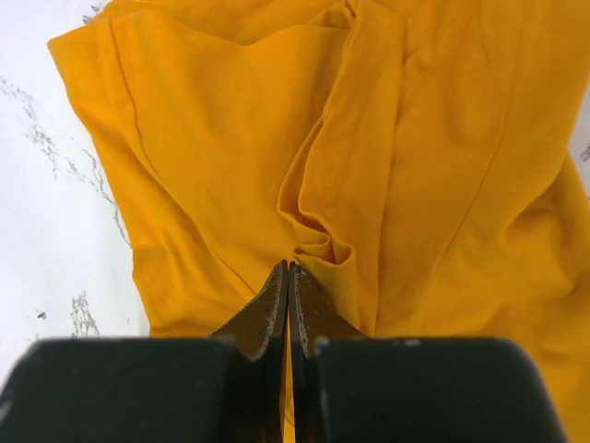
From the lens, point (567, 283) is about 14.6 centimeters away.
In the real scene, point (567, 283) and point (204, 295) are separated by 16.4 centimeters, point to point.
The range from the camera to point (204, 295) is 18.7 centimeters.
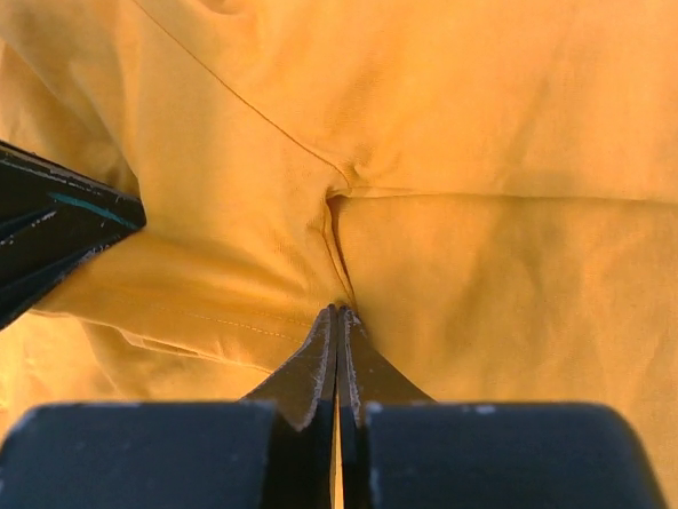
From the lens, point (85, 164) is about 19.9 centimeters away.
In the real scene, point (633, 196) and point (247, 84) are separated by 12.8 centimeters, point to point.
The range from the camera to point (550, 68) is 12.2 centimeters.
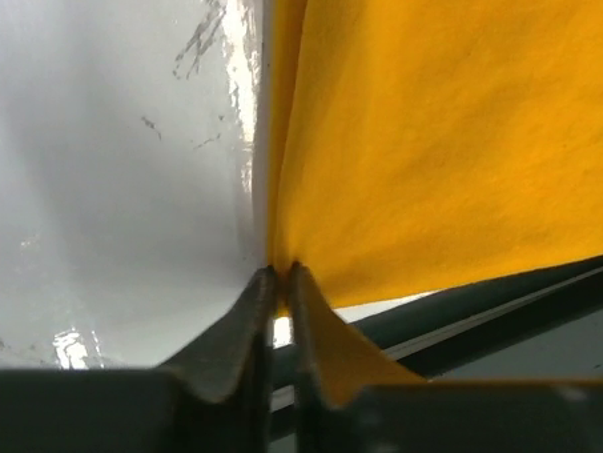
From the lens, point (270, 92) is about 12.6 centimeters away.
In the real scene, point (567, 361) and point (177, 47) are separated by 21.6 centimeters, point to point.
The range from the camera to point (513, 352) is 21.8 centimeters.
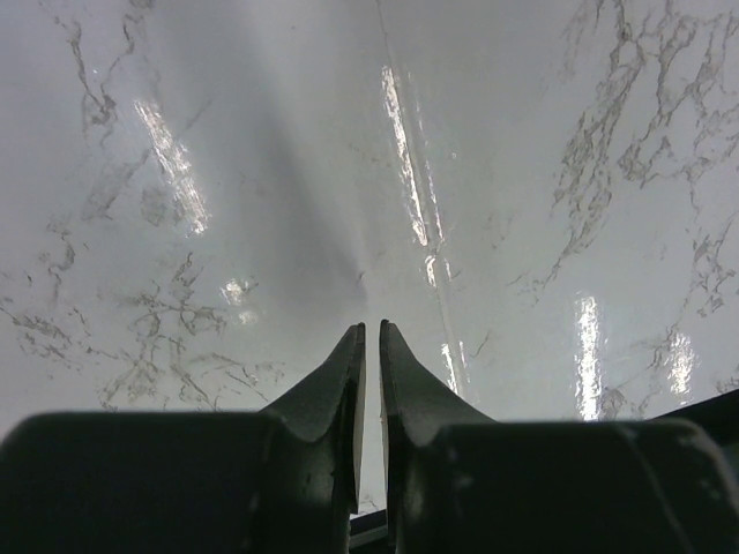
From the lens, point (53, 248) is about 13.7 centimeters away.
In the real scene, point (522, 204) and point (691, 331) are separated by 11.4 centimeters, point to point.
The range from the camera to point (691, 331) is 20.5 centimeters.
